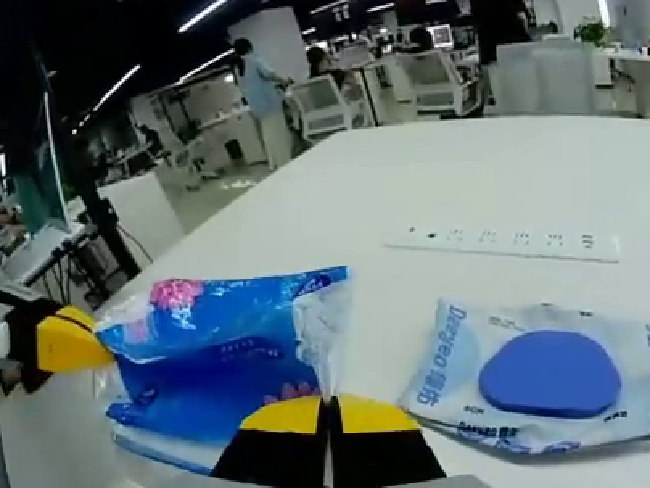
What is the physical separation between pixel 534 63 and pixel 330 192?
116.9cm

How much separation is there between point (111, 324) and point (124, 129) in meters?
5.65

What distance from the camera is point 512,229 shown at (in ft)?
1.21

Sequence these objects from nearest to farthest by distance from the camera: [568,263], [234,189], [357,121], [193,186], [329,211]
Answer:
[568,263] → [329,211] → [357,121] → [234,189] → [193,186]

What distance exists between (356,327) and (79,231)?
1.565ft

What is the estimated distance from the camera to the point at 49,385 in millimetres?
360

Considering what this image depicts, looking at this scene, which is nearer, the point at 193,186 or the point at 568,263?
the point at 568,263

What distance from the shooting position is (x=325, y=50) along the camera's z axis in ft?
9.13

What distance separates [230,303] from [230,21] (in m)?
5.86

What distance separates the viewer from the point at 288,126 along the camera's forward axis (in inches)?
140.23

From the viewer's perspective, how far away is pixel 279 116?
136.90 inches

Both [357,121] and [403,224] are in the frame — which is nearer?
[403,224]

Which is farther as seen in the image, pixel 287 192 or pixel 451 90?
pixel 451 90

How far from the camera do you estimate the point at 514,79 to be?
3.800ft

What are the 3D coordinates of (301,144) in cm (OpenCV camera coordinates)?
(-25.8, -111.5, 369.1)

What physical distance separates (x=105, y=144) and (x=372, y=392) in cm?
567.2

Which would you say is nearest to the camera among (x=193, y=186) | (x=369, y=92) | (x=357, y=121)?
(x=357, y=121)

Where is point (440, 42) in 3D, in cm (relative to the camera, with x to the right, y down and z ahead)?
(107.7, -187.5, 264.8)

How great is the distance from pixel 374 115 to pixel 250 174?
1.67 m

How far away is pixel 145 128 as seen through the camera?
4.70 metres

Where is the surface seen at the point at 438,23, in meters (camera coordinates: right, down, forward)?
(1.049, -2.028, 2.531)

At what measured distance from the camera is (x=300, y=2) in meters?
4.57

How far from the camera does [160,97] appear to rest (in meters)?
4.66
